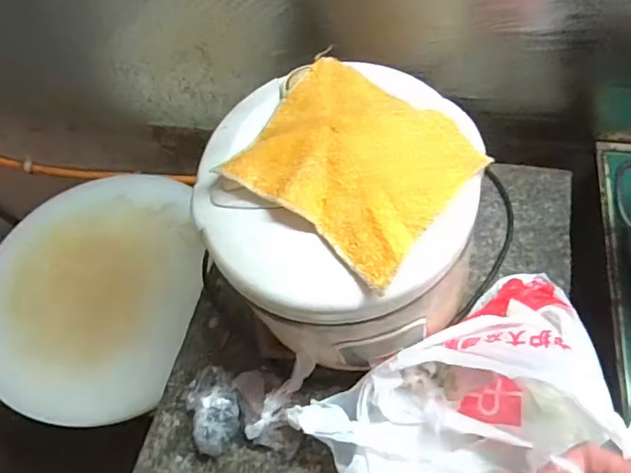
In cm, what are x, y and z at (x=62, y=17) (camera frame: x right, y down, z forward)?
(-52.8, -46.6, 116.0)

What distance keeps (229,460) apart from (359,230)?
13.38 inches

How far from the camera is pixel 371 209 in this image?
1.362ft

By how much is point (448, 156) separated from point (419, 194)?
0.161 feet

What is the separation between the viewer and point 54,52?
117.4 centimetres

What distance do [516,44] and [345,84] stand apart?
17.17 inches

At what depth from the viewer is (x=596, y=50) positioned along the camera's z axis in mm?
703

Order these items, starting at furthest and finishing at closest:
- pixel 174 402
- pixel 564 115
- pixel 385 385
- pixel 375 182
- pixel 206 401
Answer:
pixel 564 115, pixel 174 402, pixel 206 401, pixel 385 385, pixel 375 182

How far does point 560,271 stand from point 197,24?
55.8 centimetres

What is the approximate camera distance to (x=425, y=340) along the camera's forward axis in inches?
20.73

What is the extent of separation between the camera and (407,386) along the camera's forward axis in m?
0.54

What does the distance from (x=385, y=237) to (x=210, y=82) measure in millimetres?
472

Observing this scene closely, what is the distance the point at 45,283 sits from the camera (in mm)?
812

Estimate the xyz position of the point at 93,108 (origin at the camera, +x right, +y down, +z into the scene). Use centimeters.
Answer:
(-40.0, -23.7, 100.5)

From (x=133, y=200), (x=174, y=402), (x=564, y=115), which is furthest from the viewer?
(x=133, y=200)

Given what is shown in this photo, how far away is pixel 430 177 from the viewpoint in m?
0.42

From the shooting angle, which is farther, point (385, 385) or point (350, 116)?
point (385, 385)

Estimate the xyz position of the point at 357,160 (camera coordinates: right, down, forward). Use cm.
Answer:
(3.6, -6.2, 42.4)

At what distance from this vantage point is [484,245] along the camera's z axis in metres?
0.66

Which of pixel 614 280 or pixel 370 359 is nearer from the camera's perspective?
pixel 370 359

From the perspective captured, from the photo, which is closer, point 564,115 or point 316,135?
point 316,135

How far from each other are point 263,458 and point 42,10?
1021mm

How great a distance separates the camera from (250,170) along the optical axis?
44.4cm
